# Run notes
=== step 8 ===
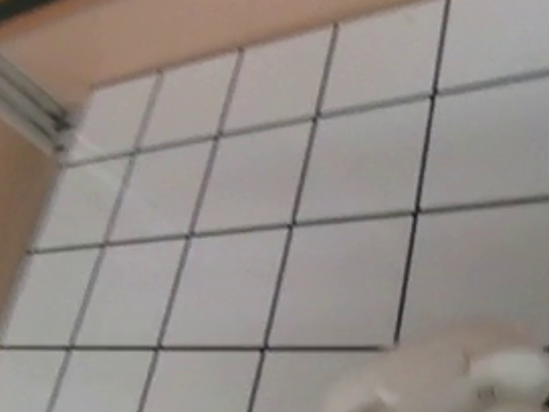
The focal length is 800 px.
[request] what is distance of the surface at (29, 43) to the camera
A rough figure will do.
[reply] The depth at the surface at (29, 43) is 32 in.
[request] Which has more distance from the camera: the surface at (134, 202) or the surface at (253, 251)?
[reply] Out of the surface at (253, 251) and the surface at (134, 202), the one further from the camera is the surface at (134, 202).
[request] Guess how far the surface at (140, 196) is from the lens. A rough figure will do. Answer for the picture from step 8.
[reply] The range from the camera to the surface at (140, 196) is 28 in.
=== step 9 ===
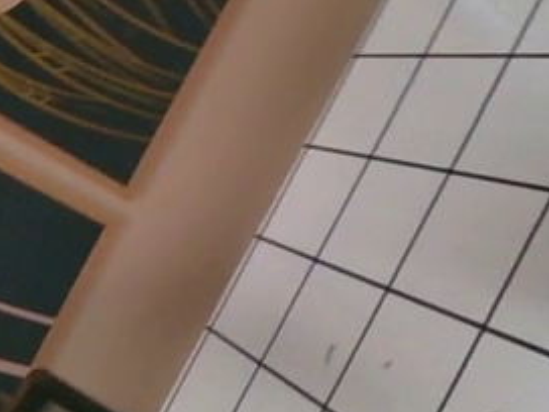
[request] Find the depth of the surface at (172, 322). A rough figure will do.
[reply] In this image, the depth of the surface at (172, 322) is roughly 32 in.
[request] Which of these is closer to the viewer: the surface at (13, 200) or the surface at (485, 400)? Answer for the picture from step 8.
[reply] The nearer to the camera, of the surface at (13, 200) and the surface at (485, 400), is the surface at (485, 400).
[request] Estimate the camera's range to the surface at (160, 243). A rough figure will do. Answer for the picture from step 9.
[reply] The distance from the camera to the surface at (160, 243) is 32 in.
